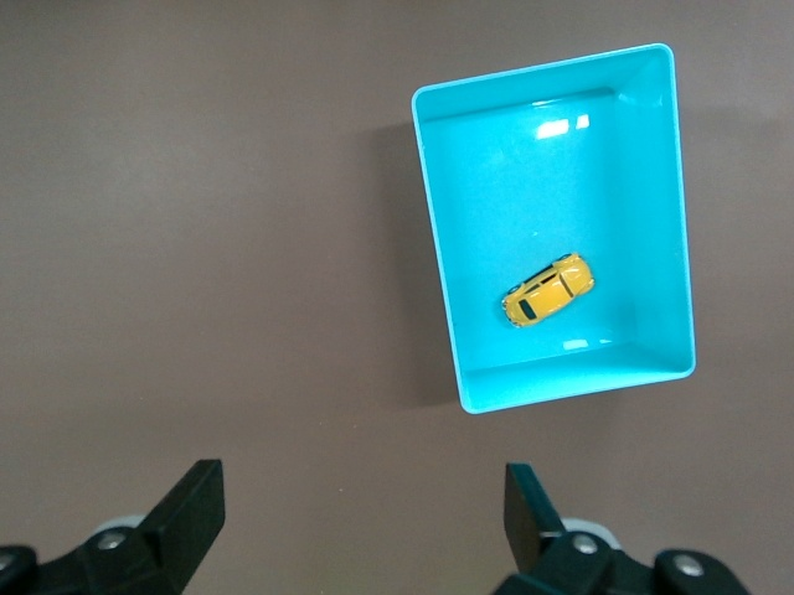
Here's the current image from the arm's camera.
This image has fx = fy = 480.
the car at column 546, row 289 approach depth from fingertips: 37.2 cm
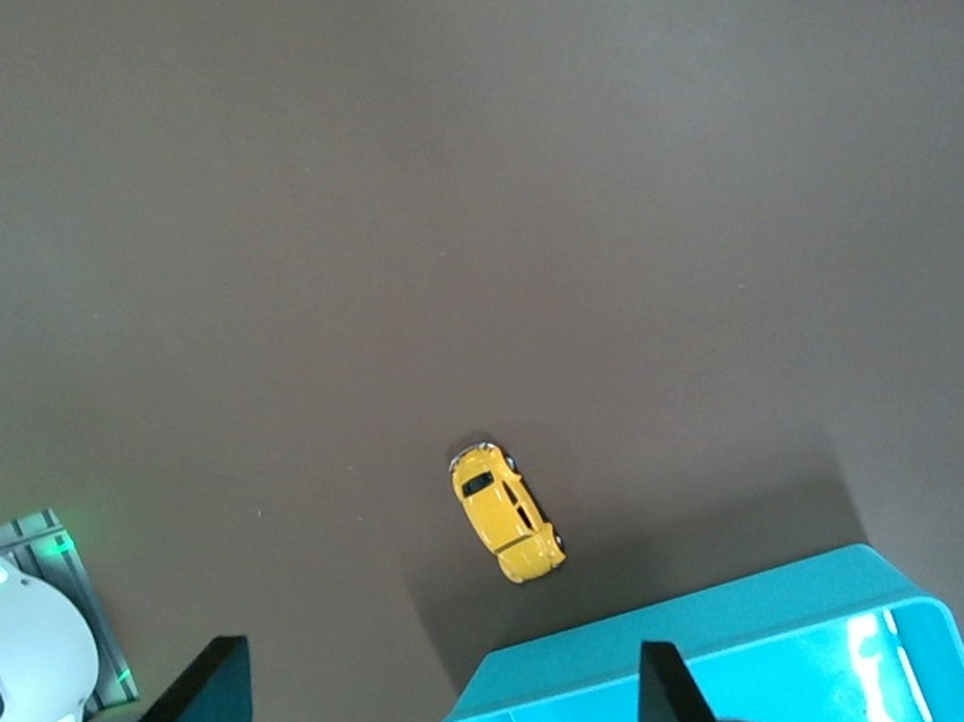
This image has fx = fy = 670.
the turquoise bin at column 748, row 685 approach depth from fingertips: 30.5 cm
